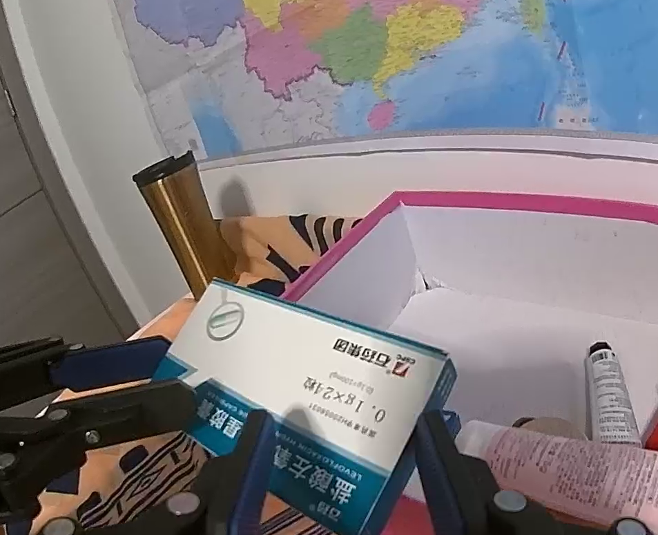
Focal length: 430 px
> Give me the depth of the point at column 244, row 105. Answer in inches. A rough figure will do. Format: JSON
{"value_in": 21}
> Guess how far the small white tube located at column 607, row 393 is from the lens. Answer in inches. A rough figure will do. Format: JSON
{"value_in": 8}
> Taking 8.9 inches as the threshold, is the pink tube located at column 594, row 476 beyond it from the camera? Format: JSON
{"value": false}
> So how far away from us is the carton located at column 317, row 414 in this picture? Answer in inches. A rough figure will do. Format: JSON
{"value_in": 5}
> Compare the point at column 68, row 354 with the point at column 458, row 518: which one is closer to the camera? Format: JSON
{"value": "point at column 458, row 518"}
